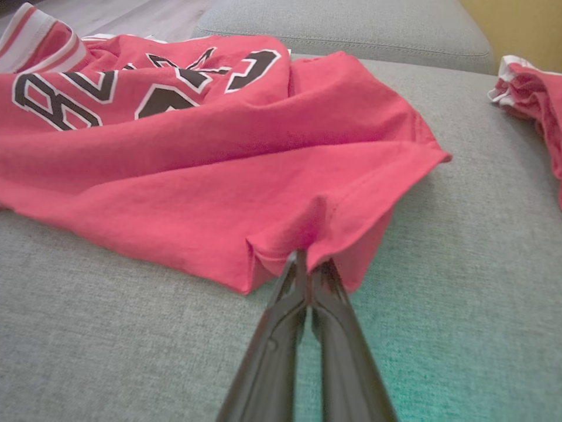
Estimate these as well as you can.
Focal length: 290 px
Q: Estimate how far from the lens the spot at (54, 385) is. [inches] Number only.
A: 4.2
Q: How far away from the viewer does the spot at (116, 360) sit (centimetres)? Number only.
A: 11.1
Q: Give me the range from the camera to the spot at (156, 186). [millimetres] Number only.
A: 146
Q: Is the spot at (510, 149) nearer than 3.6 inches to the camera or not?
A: Nope.
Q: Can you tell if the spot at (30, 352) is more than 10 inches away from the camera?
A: Nope.
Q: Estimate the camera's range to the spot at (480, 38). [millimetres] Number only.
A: 493
